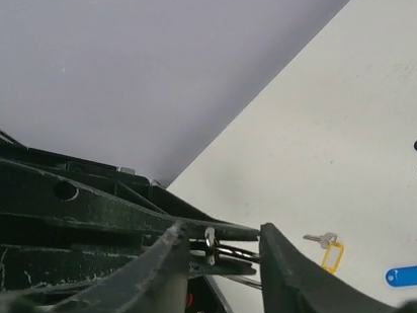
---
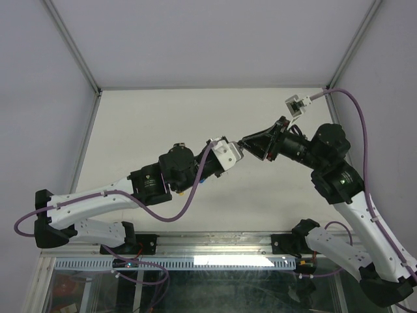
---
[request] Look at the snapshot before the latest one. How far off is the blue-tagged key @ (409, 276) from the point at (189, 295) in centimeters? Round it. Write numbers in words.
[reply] thirty-four centimetres
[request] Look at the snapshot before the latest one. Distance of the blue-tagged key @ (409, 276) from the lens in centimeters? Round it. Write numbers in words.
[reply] forty-five centimetres
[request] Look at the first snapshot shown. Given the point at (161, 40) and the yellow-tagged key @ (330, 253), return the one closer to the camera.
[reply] the yellow-tagged key @ (330, 253)
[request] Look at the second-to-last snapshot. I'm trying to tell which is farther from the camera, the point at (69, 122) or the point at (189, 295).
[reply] the point at (69, 122)
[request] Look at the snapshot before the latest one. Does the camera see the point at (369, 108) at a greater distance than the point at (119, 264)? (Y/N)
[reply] Y
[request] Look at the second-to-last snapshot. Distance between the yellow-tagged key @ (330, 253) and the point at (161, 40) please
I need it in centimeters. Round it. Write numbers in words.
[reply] fifty-two centimetres
